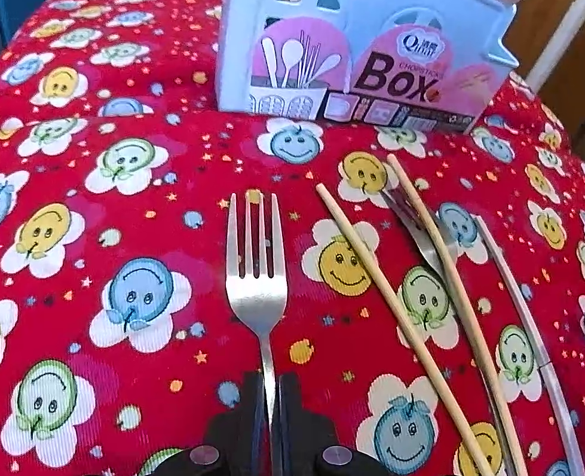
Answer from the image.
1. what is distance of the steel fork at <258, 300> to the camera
136 mm.
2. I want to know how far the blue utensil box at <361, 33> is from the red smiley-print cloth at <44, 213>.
175 mm.
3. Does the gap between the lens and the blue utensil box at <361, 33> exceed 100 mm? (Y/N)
Y.
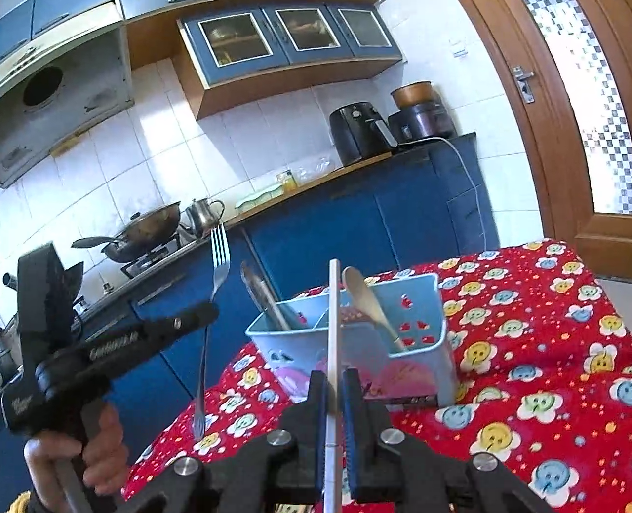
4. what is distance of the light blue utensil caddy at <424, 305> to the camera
265 mm.
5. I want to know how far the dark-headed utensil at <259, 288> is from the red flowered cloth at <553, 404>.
315 mm.
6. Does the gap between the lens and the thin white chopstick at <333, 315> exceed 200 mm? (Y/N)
N.
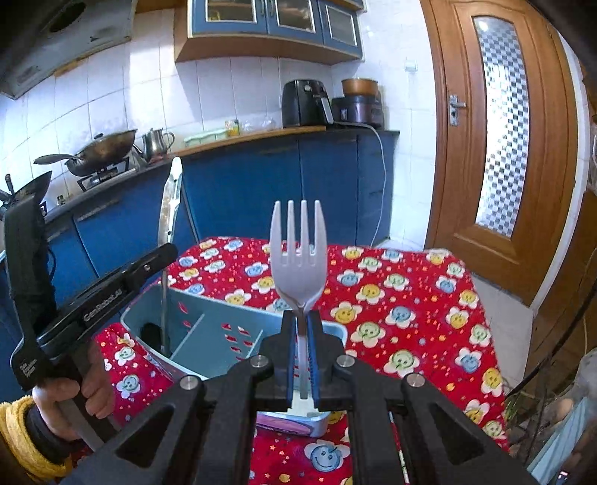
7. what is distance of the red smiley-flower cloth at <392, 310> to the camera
285 mm.
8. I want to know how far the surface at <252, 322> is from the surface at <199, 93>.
1243 mm.
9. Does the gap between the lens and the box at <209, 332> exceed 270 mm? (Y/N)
N.
